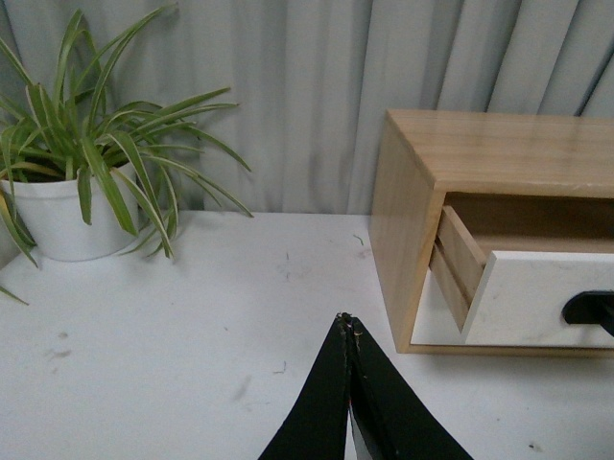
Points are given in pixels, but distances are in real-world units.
Question: Straight-line distance, point <337, 375> to point <484, 172>? No need to be exact.
Answer: 315mm

Question: How far from the white pot at <58, 220> is the drawer at <538, 297>? No need to be exact.
Answer: 546mm

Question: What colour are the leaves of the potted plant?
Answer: Green with paler stripes

Question: Find the distance between the white pot at <58, 220> and the camera. No need to be exact.
Answer: 500mm

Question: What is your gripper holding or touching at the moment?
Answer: My gripper doesn't appear to be holding or touching anything.

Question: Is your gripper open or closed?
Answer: My gripper looks closed, with its black fingers meeting at the tip.

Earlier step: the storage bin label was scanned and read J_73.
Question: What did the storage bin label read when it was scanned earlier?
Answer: J_73

Question: The drawer at <538, 297> — depth? No need to be exact.
Answer: 259mm

